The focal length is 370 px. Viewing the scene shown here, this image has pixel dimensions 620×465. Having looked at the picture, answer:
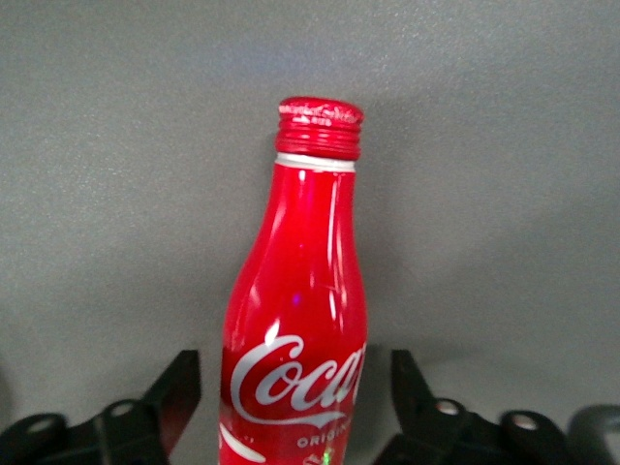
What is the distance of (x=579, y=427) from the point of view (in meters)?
0.173

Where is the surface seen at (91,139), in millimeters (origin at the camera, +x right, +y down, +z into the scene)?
(-90, -38, 149)

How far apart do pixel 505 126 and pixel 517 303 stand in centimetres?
7.6

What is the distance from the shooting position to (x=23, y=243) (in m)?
0.157

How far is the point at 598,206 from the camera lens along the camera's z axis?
0.153m

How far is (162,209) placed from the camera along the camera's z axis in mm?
154

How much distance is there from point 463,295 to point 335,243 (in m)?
0.078

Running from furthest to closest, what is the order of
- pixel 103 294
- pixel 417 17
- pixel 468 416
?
pixel 103 294, pixel 417 17, pixel 468 416

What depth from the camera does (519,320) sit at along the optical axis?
0.163 metres

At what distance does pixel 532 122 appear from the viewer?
0.146 m

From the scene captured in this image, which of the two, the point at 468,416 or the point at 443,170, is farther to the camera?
the point at 443,170

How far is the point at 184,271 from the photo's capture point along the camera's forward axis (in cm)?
15.9

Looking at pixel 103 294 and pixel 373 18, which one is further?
pixel 103 294

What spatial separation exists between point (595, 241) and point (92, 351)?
0.225 metres

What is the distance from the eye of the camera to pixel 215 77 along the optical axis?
0.472ft

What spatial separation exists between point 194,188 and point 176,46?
2.13 inches

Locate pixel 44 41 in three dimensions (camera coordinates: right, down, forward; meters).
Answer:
(-0.103, -0.073, 0.141)

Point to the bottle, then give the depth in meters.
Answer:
[301,272], 0.111 meters
